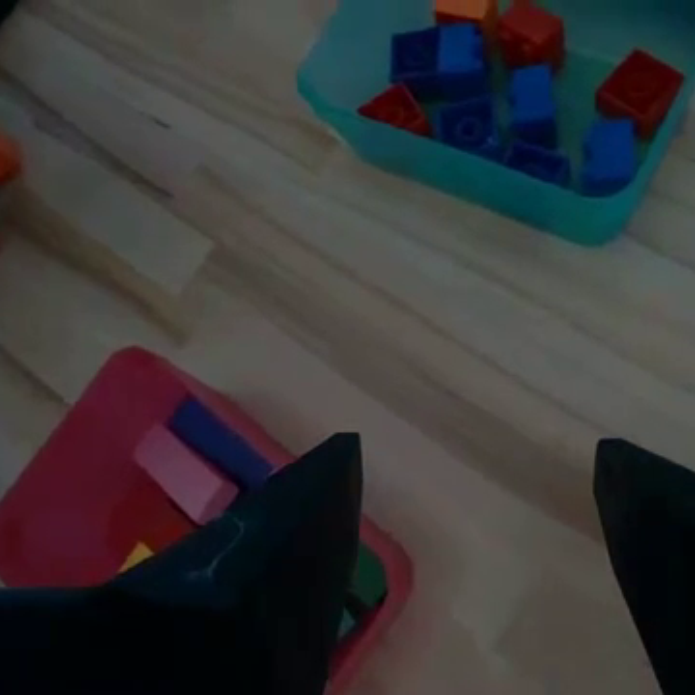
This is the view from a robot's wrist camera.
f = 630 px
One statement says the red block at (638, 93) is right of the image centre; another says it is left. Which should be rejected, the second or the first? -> the second
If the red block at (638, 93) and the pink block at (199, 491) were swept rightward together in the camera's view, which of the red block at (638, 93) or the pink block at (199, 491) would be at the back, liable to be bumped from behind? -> the pink block
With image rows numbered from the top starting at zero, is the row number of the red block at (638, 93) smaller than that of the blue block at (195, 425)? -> yes
